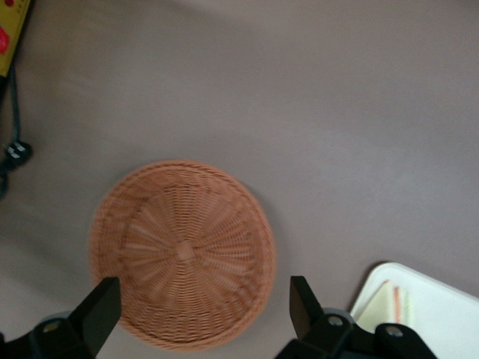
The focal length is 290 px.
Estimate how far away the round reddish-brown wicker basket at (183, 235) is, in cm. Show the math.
Actual size: about 29.2 cm
Opposite edges: (133, 173), (235, 336)
Size in pixels = sqrt((235 - 133)^2 + (336 - 173)^2) = 192 px
Distance from the camera = focal length * actual size / size in pixels = 290 * 29.2 / 192 = 44.1 cm
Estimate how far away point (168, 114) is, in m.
0.487
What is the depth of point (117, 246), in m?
0.484
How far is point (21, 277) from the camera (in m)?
0.530
